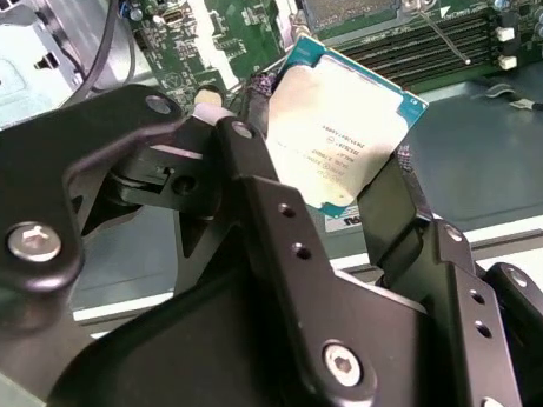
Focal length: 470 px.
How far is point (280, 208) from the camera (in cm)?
8.9
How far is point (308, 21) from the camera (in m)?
0.30
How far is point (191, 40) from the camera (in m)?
0.31
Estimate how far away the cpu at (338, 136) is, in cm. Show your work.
Actual span ≈ 4.3 cm
Endpoints: (271, 97), (384, 163)
Apparent span = √((384 − 271)² + (163 − 97)²) = 131 px
Distance from the camera = focal length × actual span / apparent span = 470 × 4.3 / 131 = 15.4 cm
